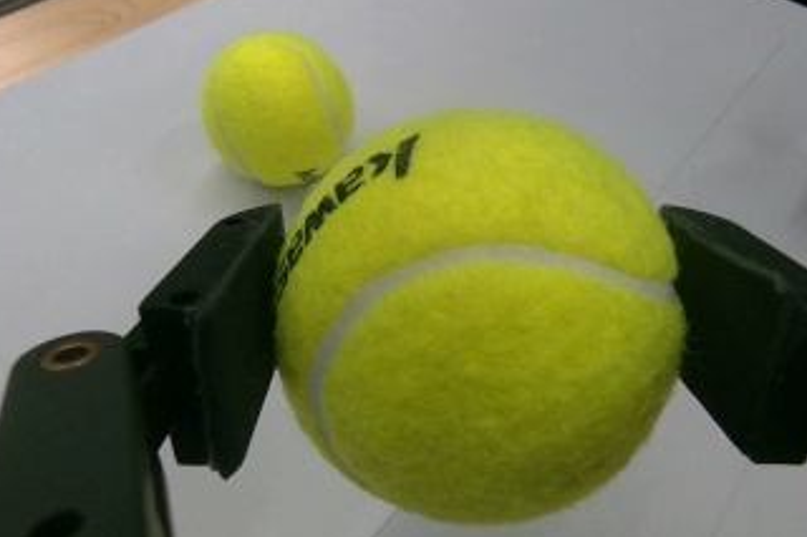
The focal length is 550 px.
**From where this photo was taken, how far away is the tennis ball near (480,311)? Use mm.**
74 millimeters

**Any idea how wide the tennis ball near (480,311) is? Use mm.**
66 millimeters

